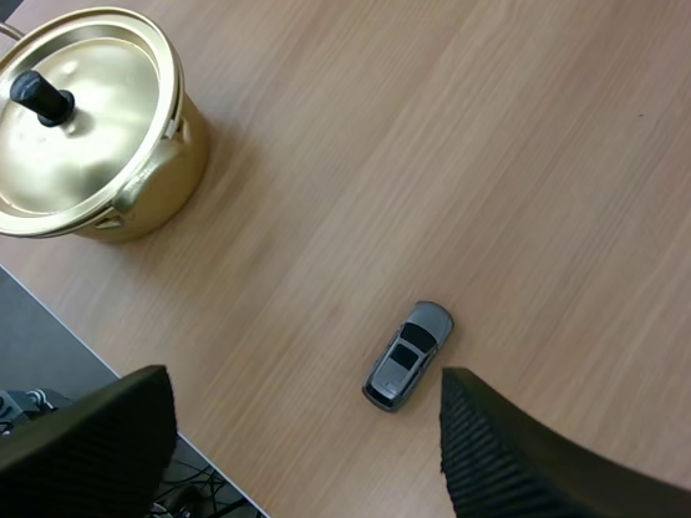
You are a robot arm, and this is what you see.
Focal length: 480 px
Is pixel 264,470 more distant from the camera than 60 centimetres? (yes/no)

No

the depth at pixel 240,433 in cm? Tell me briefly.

Roughly 30.2 centimetres from the viewpoint.

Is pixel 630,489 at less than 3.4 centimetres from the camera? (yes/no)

No

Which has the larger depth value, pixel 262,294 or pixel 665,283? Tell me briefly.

Probably pixel 262,294.

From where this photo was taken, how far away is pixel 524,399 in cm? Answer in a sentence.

The camera is 26.6 centimetres from pixel 524,399.

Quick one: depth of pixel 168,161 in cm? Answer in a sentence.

It's roughly 29.7 centimetres from the lens.

